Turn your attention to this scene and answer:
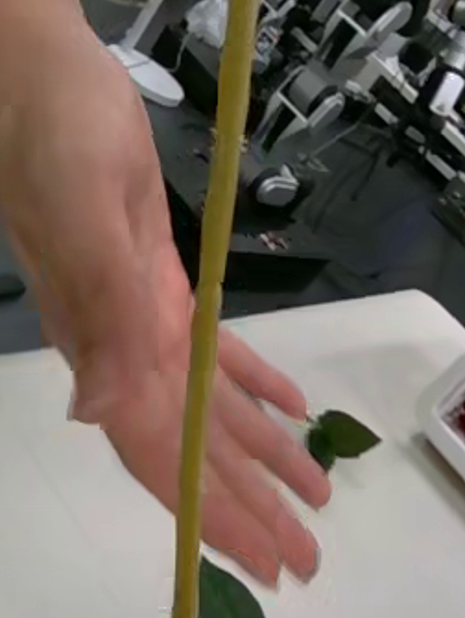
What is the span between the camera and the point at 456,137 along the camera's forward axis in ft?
10.569

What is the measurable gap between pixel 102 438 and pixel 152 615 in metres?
0.128

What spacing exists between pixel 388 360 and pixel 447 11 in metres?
1.658

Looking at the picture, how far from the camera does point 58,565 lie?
40.2 cm

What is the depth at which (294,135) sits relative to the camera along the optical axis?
8.274 ft

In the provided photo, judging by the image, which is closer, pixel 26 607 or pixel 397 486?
pixel 26 607

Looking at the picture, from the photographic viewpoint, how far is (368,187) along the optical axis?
14.994ft

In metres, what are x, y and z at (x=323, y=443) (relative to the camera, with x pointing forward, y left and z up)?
(0.646, -0.080, -0.119)

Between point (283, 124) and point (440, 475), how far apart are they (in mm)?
1871

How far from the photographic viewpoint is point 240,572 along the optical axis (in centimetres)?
48.4

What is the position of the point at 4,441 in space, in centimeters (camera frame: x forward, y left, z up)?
(44.3, 14.2, -8.3)

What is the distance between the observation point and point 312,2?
240.7 cm

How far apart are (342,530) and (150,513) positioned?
0.620ft

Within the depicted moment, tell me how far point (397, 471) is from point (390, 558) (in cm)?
12.6

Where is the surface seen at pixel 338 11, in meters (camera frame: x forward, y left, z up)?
(2.320, -0.335, 0.945)

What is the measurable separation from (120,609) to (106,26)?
3.718 metres

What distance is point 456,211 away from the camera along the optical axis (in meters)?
5.315

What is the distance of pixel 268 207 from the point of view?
270.0cm

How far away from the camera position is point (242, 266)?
7.974ft
